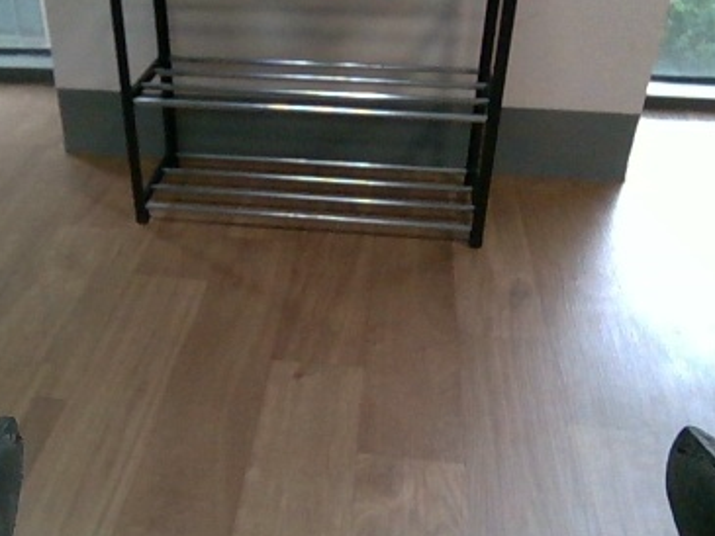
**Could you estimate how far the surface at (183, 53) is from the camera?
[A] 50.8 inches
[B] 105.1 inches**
A

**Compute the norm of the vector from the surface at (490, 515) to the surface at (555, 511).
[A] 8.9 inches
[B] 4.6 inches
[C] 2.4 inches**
C

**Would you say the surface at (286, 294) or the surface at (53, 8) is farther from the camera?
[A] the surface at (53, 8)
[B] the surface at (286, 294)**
A

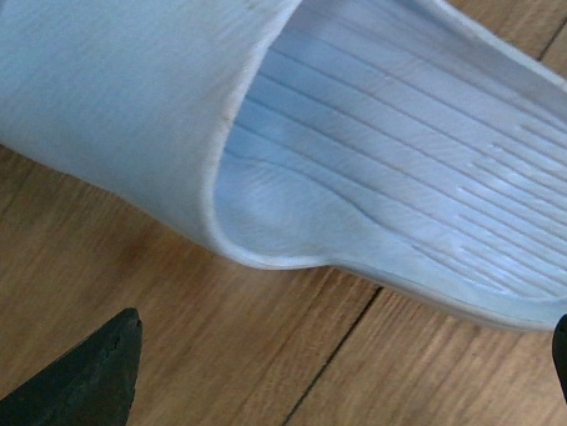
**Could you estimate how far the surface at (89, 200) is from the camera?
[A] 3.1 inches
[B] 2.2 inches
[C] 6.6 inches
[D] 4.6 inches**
C

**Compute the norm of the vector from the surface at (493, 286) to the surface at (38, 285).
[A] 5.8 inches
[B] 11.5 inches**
A

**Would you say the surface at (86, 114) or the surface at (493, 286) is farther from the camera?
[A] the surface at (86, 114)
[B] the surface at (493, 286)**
B

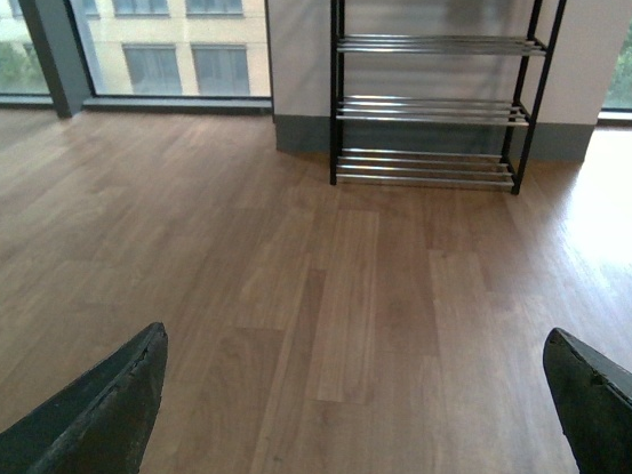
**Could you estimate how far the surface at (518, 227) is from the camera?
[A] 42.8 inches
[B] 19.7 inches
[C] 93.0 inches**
A

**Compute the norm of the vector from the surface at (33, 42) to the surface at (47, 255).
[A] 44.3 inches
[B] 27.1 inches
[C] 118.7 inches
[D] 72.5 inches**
A

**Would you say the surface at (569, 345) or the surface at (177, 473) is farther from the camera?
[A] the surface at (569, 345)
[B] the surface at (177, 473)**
B

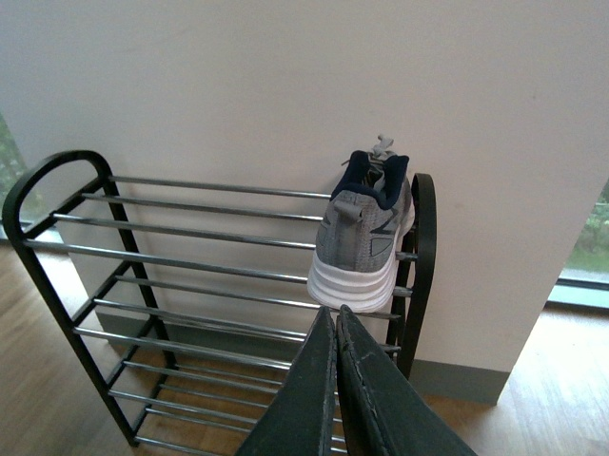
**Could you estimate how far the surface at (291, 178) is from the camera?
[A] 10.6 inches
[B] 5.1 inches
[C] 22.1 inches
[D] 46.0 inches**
C

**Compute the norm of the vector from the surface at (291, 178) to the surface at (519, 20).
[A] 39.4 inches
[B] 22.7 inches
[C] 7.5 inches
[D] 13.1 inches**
D

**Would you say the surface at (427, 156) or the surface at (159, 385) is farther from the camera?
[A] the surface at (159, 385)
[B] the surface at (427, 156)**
A

